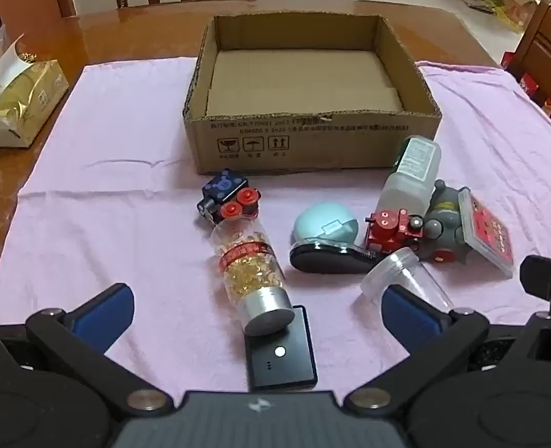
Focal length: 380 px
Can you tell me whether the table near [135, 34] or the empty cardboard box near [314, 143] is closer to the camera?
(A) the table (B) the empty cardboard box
B
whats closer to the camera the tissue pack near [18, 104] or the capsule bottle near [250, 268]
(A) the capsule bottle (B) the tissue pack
A
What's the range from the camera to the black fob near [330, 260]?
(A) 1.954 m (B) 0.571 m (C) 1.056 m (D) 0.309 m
D
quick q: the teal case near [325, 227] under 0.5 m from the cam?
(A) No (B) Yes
B
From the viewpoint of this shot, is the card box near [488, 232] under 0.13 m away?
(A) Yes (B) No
B
